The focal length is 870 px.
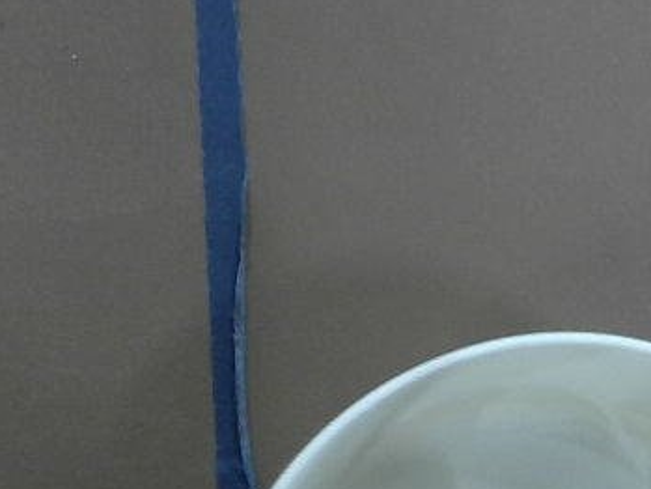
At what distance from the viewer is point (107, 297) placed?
0.191 meters

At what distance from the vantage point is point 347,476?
178 mm

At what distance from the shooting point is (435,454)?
7.08 inches

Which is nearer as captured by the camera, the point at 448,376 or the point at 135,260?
the point at 448,376

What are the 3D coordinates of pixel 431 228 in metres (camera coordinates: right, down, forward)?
(0.024, -0.004, 0.194)

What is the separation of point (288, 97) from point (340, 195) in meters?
0.026

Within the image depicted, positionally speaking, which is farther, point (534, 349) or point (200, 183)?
point (200, 183)

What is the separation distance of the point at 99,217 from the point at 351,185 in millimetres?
56

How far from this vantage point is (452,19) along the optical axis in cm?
20.2

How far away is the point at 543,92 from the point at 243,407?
99 millimetres

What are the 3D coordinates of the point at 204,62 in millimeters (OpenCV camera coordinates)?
(-28, -42, 200)

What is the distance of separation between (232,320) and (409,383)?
0.155 ft

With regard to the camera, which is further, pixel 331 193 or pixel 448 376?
pixel 331 193

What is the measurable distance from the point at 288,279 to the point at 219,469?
0.139 ft

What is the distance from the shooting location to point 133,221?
19.4cm

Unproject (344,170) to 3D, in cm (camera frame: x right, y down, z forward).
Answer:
(0.4, -1.7, 19.6)

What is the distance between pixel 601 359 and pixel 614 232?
0.046 meters

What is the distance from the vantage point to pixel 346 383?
0.619 feet

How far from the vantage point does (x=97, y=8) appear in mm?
202

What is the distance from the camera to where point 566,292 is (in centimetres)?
19.2

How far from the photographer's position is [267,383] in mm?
188
